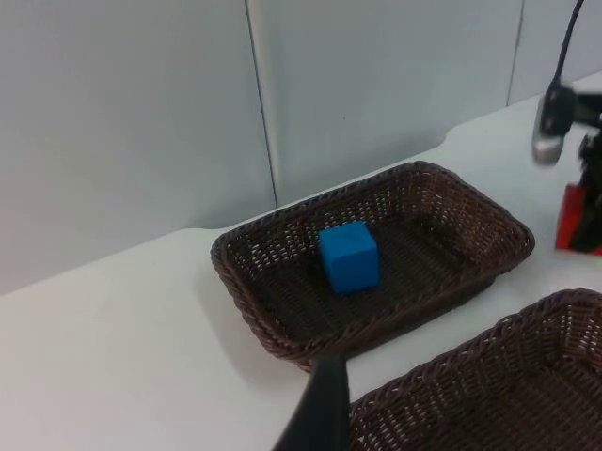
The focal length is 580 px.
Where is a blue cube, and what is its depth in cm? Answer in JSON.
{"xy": [349, 256], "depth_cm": 56.9}
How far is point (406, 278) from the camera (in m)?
0.61
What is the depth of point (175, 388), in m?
0.55
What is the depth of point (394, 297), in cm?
59.2
